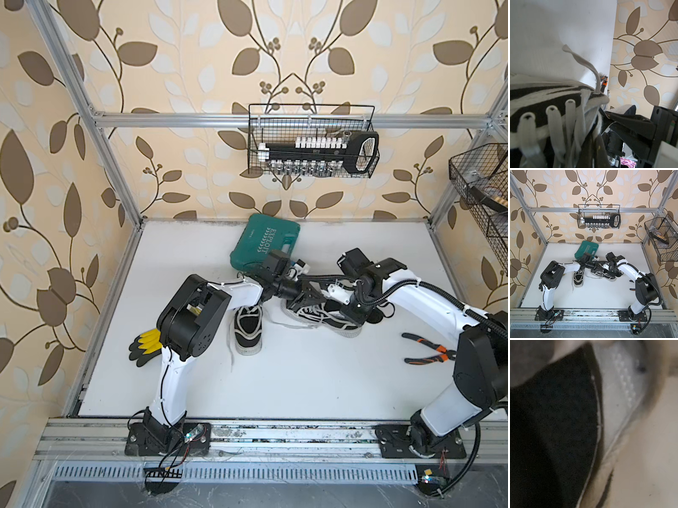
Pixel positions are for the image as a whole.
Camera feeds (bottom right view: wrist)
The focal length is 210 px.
[request] Find the distance between the spot at x=658, y=501 and the camera.
A. 0.109m
B. 0.208m
[reply] B
[request] Give me the range from the camera to the spot at x=652, y=445.
A. 0.094m
B. 0.194m
[reply] B
[request] I want to know how far the spot at x=662, y=471 is from the camera.
A. 0.203m
B. 0.112m
[reply] A
[request] So how far away from us is the spot at x=669, y=434 in this picture?
A. 0.034m
B. 0.200m
C. 0.111m
D. 0.062m
[reply] B
[request] I'd like the distance from the camera to the spot at x=654, y=453.
A. 0.094m
B. 0.196m
[reply] B
[request] Report the depth value at the spot at x=658, y=440.
A. 0.373m
B. 0.196m
[reply] B
[request] How far into the scene is the spot at x=621, y=506, counting from the camera?
A. 0.195m
B. 0.117m
[reply] A
[request] How far apart are the spot at x=621, y=506 and the spot at x=662, y=471 in real space, point to point?
A. 0.029m
B. 0.045m
[reply] B
